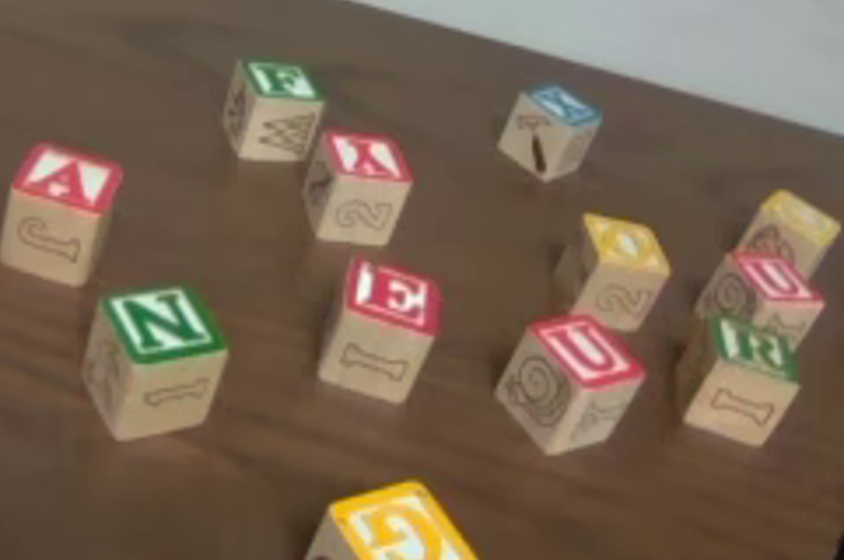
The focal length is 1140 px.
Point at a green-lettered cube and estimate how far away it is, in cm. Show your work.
Pixel: (159, 351)
Edges: (155, 288), (155, 432)
Span in pixels = 432 - 288 = 144 px
Physical span ≈ 4.0 cm
Depth = focal length * physical span / span in pixels = 1140 * 4.0 / 144 = 31.7 cm
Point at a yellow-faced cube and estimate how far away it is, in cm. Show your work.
Pixel: (611, 274)
Edges: (566, 248), (660, 295)
Span in pixels = sqrt((660 - 566)^2 + (295 - 248)^2) = 105 px
Physical span ≈ 3.8 cm
Depth = focal length * physical span / span in pixels = 1140 * 3.8 / 105 = 41.3 cm
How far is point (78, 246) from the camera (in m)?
0.358
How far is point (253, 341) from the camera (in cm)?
37.0
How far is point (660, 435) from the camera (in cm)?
38.8
